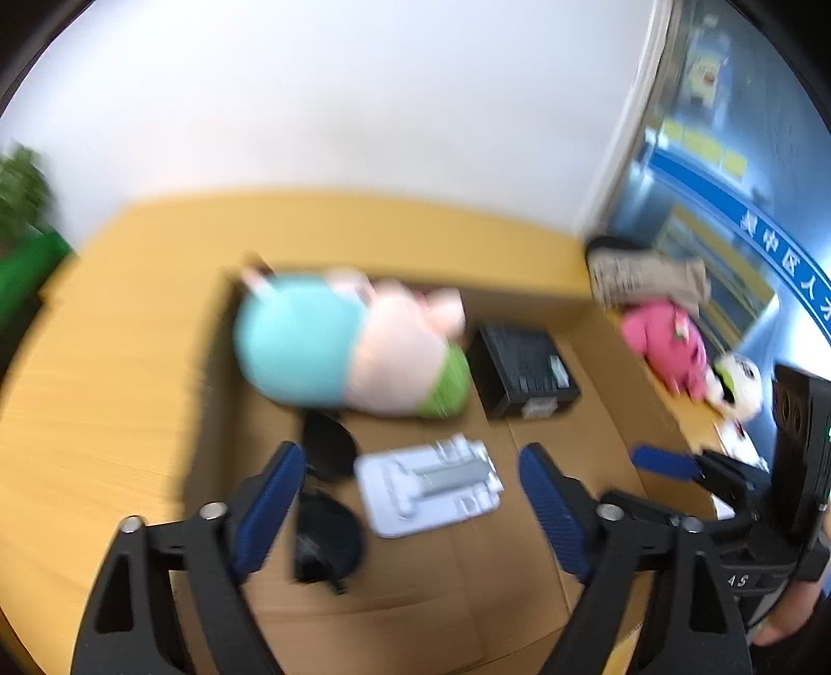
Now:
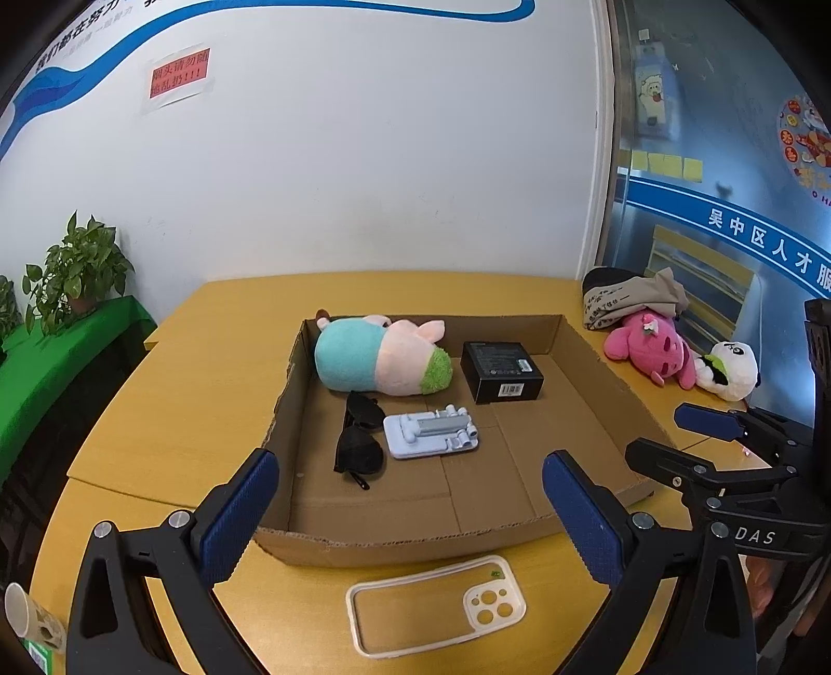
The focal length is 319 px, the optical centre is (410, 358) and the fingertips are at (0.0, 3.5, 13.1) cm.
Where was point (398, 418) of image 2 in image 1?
[382, 464]
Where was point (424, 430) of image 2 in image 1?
[426, 490]
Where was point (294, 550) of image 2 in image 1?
out of view
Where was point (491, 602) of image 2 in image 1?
out of view
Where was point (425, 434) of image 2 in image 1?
[427, 496]
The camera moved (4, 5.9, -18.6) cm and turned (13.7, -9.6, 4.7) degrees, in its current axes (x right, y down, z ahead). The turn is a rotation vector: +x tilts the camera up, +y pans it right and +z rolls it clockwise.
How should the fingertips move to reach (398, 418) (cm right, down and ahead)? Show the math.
In image 1: (382, 464)
Lens distortion: small
With the camera's turn undone = (382, 464) rotated by (-13.7, 9.6, -4.7) degrees = (449, 558)
Disparity in y = 558 - 418 = 140 px
Pixels from centre = 558 - 358 = 200 px
Depth = (focal length · move down - pixels from centre · move ahead) / disparity = (319 · 5.9 - 200 · (-18.6)) / 140 = (1882.1 - (-3720)) / 140 = 5602.1 / 140 = 40.0 cm
Right of the camera = (x - centre x) · depth / focal length = (398 - 410) · 40.0 / 319 = -1.5 cm
Down from the camera = (y - centre y) · depth / focal length = (418 - 358) · 40.0 / 319 = 7.5 cm
From the fingertips = (right, down, depth) - fingertips = (-1.5, 7.5, 40.0) - (0.0, 3.5, 13.1) = (-1.5, 4.0, 26.9) cm
Is that point where the fingertips would close? no
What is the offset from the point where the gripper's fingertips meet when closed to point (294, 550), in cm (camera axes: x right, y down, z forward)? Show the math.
In image 1: out of view, so can't triangulate
Estimated depth ≈ 20.3 cm
Right of the camera ≈ -9.0 cm
Down from the camera ≈ 14.9 cm
From the fingertips = (right, down, depth) - fingertips = (-9.0, 14.9, 20.3) - (0.0, 3.5, 13.1) = (-9.0, 11.4, 7.2) cm
Is that point where the fingertips would close? no
